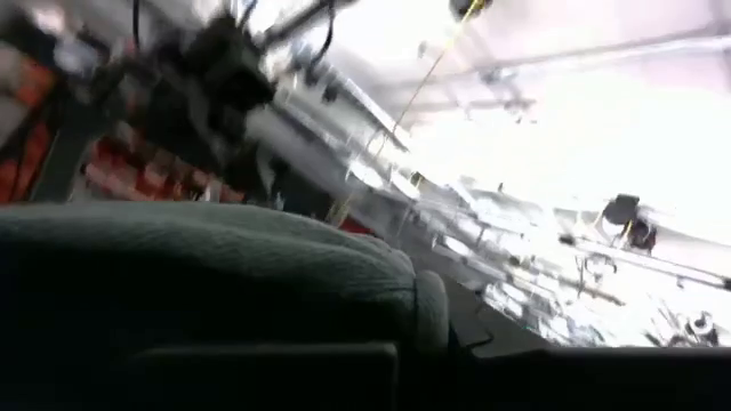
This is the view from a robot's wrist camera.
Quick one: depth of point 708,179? About 2.93 m.
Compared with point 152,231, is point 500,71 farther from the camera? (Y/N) Y.
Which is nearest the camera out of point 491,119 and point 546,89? Point 546,89.
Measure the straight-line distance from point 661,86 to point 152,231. About 3.24 m.
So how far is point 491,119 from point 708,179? About 1.88 m.
